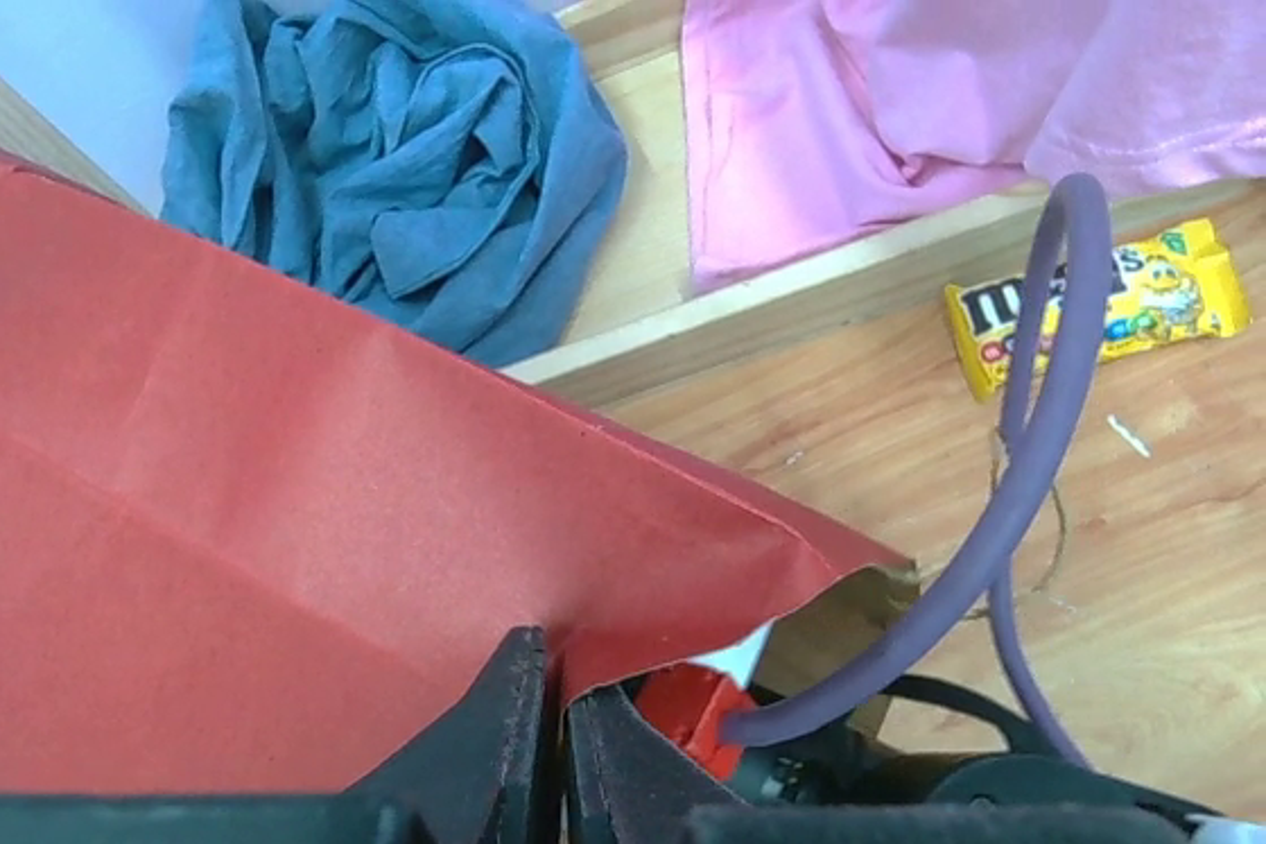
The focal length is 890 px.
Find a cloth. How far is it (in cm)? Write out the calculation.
Position in the image: (414, 154)
Endpoints: (195, 54), (604, 225)
Size in pixels = √((604 - 195)² + (225 - 54)²) = 443 px
Physical size ≈ 22.9 cm
Distance from the camera = focal length · physical size / size in pixels = 890 · 22.9 / 443 = 46.0 cm
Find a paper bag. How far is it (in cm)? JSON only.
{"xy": [172, 528], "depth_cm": 17.2}
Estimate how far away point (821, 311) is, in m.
0.455
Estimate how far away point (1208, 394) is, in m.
0.418
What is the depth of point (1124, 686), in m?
0.393
